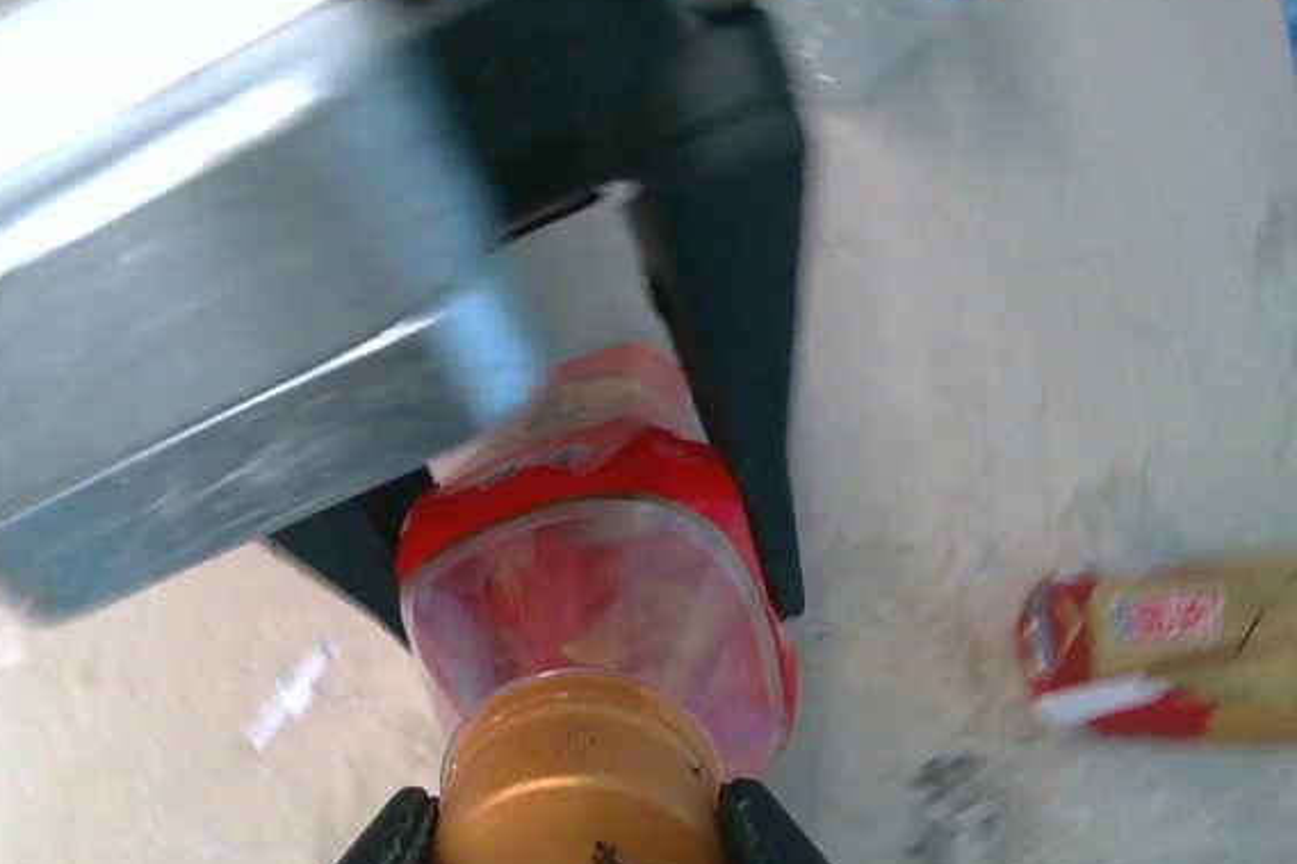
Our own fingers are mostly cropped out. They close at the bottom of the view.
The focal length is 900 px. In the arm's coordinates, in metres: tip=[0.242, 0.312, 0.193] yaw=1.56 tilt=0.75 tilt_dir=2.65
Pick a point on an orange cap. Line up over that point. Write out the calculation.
Orange cap: pixel (580, 856)
Where the gripper would land: (338, 731)
Gap right in the image: about -0.005 m (measured parallel to the ground, though from here the point appears right of the landing spot)
Gap up in the image: about 0.000 m
Image right, in the arm's axes = (cos(yaw), sin(yaw)) = (cos(1.56), sin(1.56)) = (0.011, 1.000)
Image up, in the arm's axes = (-sin(yaw), cos(yaw)) = (-1.000, 0.011)
Move = gap right * image right + gap up * image up = -0.005 * (0.011, 1.000) + 0.000 * (-1.000, 0.011) = (0.000, -0.005) m
Goal = tip + move = (0.242, 0.312) + (0.000, -0.005) = (0.242, 0.307) m
Distance to move = sqrt(0.000^2 + (-0.005)^2) = 0.005 m
Lined up before the move (within 0.02 m)? 0.005 < 0.02, so yes
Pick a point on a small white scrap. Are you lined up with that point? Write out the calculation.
Small white scrap: pixel (297, 689)
Where the gripper would land: (338, 731)
Gap right in the image: about -0.012 m
Gap up in the image: about 0.013 m
Image right, in the arm's axes = (cos(yaw), sin(yaw)) = (cos(1.56), sin(1.56)) = (0.011, 1.000)
Image up, in the arm's axes = (-sin(yaw), cos(yaw)) = (-1.000, 0.011)
Move = gap right * image right + gap up * image up = -0.012 * (0.011, 1.000) + 0.013 * (-1.000, 0.011) = (-0.013, -0.012) m
Goal = tip + move = (0.242, 0.312) + (-0.013, -0.012) = (0.229, 0.300) m
Distance to move = sqrt((-0.013)^2 + (-0.012)^2) = 0.018 m
Lined up (within 0.02 m)? 0.018 < 0.02, so yes
